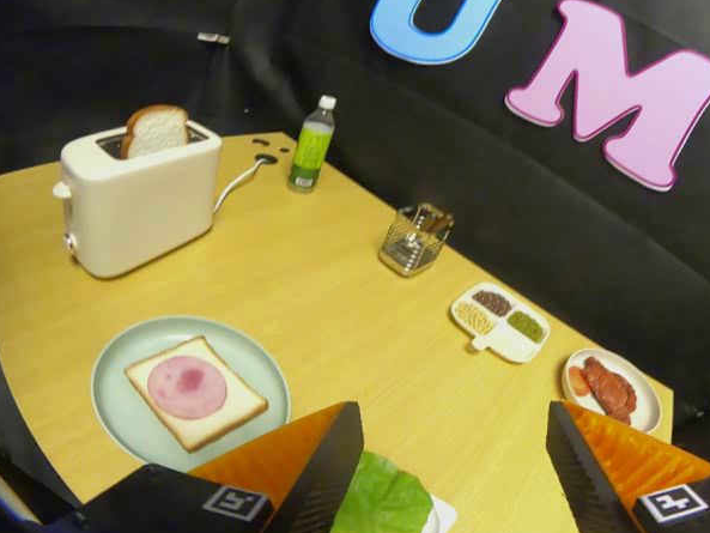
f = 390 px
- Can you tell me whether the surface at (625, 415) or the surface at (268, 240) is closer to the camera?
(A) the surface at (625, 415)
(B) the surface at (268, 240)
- A
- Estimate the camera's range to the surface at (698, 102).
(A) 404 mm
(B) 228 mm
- A
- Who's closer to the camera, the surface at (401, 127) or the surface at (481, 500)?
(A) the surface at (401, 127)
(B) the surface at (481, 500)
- B
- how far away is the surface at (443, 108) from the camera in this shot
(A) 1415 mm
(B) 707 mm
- B
